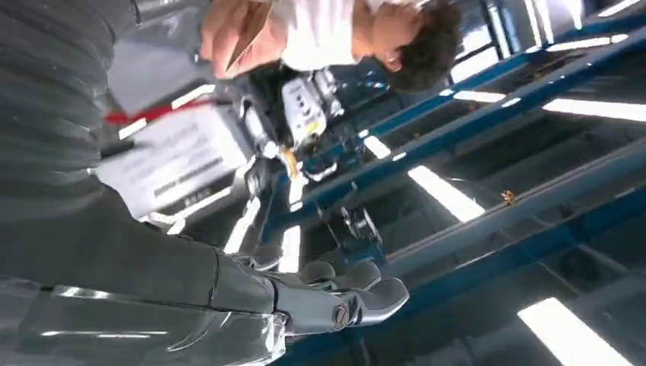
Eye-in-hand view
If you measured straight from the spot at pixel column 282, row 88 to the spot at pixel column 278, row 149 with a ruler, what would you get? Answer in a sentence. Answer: The actual distance between the spot at pixel column 282, row 88 and the spot at pixel column 278, row 149 is close to 37 centimetres.
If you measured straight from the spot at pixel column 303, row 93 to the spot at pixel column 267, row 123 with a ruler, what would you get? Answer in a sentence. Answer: The actual distance between the spot at pixel column 303, row 93 and the spot at pixel column 267, row 123 is close to 31 centimetres.
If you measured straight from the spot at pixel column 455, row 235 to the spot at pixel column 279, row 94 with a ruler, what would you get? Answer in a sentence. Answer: The actual distance between the spot at pixel column 455, row 235 and the spot at pixel column 279, row 94 is close to 149 centimetres.
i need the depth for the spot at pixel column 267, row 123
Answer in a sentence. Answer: The camera is separated from the spot at pixel column 267, row 123 by 202 centimetres.
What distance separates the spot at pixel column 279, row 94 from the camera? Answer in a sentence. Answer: The z-distance from the camera to the spot at pixel column 279, row 94 is 201 centimetres.
